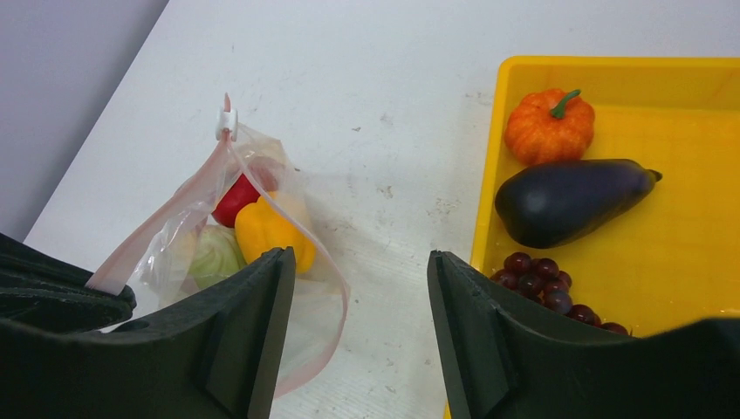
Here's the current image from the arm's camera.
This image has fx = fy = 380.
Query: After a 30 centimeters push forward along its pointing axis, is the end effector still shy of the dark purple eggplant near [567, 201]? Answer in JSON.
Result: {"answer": false}
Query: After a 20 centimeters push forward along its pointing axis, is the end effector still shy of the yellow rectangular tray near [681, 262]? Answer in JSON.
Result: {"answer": false}
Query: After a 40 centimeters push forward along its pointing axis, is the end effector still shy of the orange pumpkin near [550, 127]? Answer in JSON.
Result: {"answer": false}
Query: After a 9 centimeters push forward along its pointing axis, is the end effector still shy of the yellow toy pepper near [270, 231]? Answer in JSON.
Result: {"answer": true}
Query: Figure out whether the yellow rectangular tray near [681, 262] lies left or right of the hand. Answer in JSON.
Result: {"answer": "right"}
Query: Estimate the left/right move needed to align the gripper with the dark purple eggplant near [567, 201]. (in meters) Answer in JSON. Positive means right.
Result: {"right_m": 0.17}
